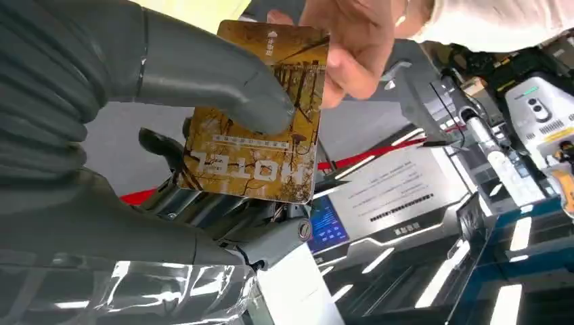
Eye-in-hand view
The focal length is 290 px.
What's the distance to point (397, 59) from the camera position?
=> 289.0 cm
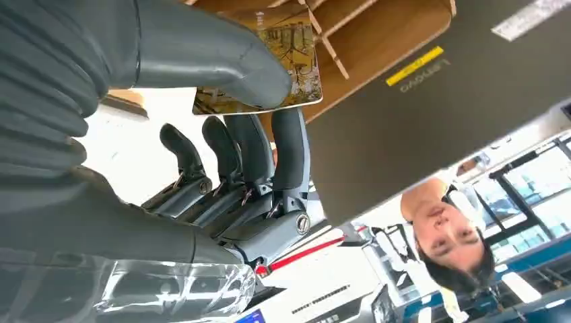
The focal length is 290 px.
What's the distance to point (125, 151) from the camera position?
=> 38.5 cm
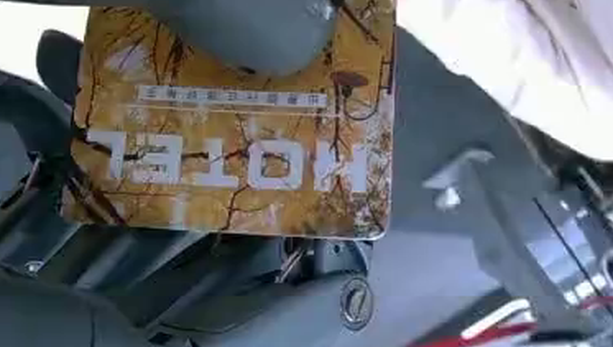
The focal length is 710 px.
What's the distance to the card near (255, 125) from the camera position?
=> 12.0 cm
